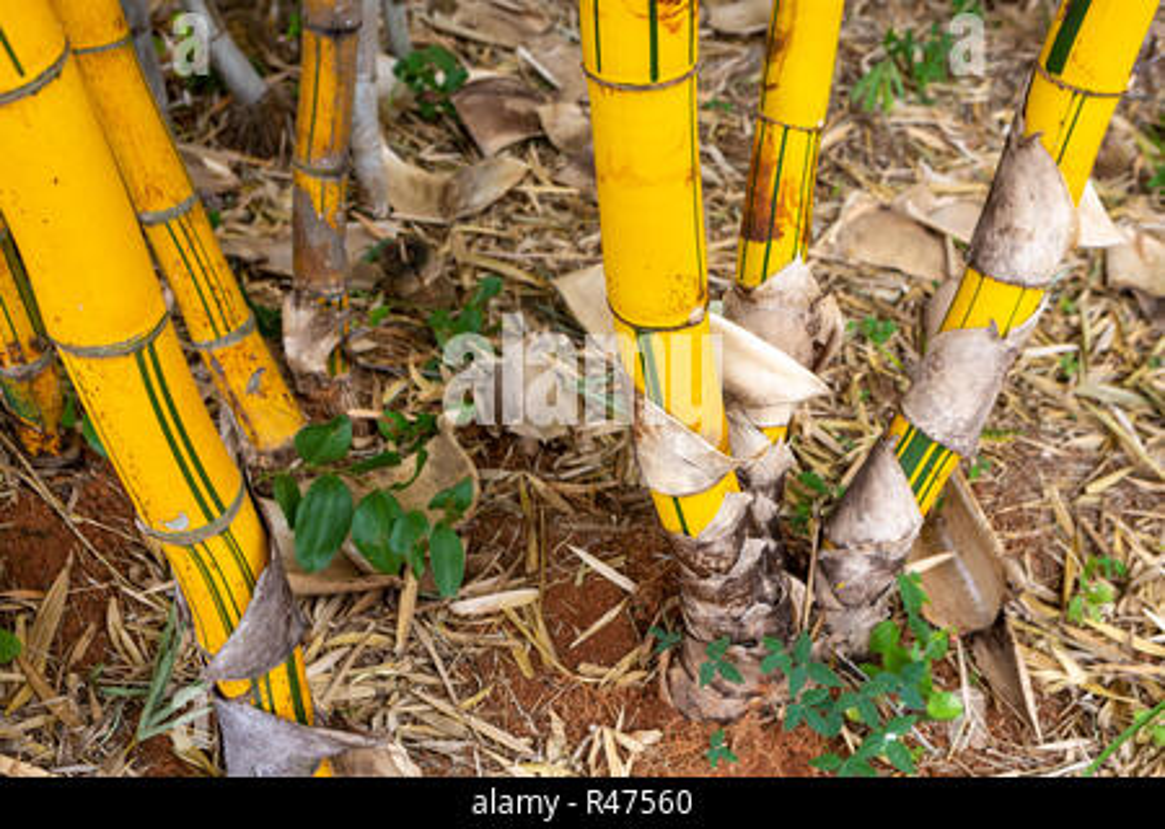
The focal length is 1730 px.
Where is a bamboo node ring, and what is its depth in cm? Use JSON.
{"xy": [115, 345], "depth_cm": 117.5}
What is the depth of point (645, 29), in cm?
110.6
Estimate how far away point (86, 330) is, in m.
1.163
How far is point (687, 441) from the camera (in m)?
1.289
